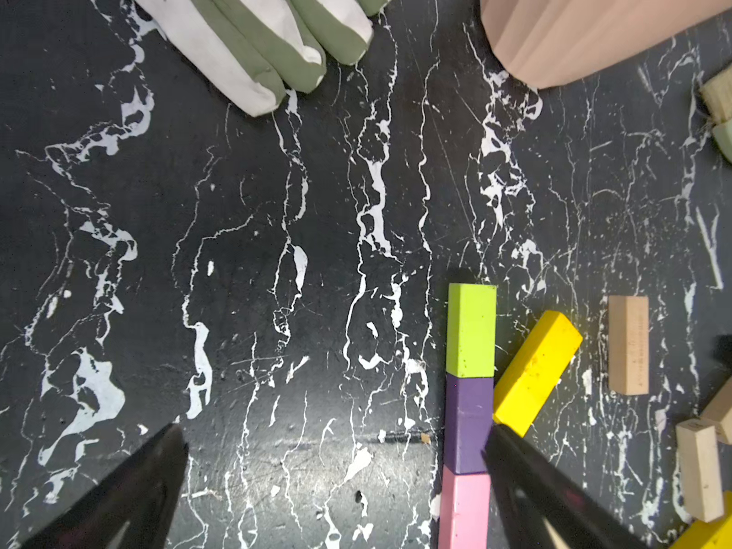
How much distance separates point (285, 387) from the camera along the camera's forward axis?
193 mm

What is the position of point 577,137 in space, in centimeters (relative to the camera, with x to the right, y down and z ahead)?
(17.9, -11.0, 27.6)

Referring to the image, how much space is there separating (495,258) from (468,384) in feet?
0.30

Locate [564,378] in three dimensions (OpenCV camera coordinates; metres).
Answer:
(0.161, 0.080, 0.268)

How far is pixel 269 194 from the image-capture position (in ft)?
0.63

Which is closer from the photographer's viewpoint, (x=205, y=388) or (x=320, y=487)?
(x=205, y=388)

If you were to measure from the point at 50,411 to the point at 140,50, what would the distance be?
0.20 m

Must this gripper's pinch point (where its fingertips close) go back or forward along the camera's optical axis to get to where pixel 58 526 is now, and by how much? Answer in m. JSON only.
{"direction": "back", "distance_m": 0.041}

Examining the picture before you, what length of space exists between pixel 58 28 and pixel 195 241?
13.1 cm

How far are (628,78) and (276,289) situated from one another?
14.15 inches

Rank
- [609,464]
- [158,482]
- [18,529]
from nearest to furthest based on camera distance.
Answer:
1. [158,482]
2. [18,529]
3. [609,464]

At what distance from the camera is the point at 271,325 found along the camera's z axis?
0.625 feet

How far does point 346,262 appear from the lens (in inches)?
8.16

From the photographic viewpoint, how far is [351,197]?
8.23 inches

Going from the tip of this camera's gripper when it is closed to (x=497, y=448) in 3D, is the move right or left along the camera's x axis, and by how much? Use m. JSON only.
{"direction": "right", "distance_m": 0.047}

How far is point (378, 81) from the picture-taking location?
217mm

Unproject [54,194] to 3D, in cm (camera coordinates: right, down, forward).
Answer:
(-17.0, -4.1, 15.3)

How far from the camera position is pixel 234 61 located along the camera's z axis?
0.18 m

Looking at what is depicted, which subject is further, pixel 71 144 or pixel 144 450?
pixel 71 144

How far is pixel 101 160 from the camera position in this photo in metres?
0.16

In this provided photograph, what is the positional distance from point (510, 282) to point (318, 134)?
179mm

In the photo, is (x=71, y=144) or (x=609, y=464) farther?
(x=609, y=464)

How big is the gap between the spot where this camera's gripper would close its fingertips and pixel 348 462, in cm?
12.9

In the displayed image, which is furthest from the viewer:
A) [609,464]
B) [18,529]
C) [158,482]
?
[609,464]

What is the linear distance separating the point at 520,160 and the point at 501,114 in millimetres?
37

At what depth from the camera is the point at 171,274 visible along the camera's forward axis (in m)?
0.17

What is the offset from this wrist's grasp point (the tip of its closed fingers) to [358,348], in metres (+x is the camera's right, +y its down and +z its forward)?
(0.002, -0.002, 0.113)
